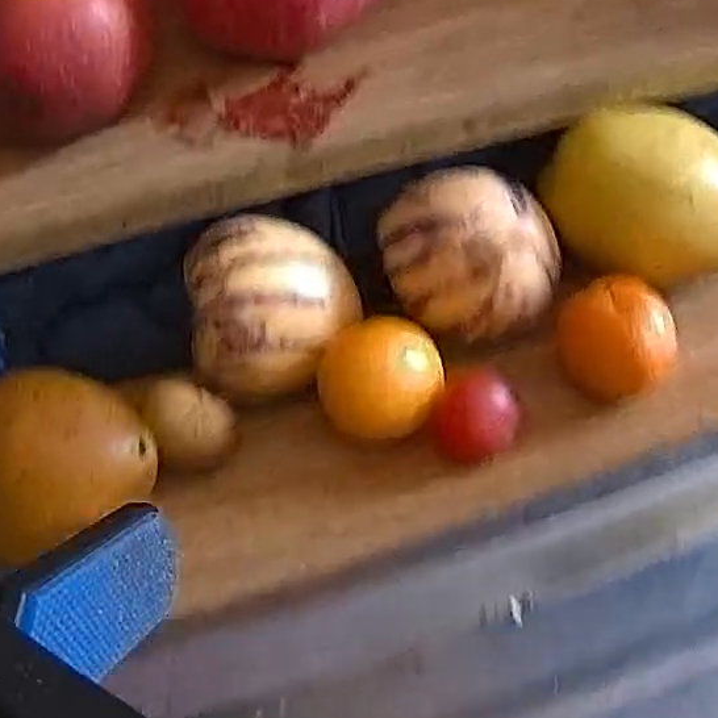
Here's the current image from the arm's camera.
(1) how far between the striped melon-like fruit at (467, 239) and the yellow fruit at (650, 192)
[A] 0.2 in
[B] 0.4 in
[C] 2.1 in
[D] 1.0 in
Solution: C
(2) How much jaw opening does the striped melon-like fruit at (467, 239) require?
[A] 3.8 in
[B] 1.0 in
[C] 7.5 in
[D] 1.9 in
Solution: D
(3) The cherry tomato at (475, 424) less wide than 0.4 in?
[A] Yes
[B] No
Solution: B
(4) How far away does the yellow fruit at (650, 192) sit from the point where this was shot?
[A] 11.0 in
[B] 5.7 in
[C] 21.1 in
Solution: A
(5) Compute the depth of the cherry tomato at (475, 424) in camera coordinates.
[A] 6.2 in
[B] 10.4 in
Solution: B
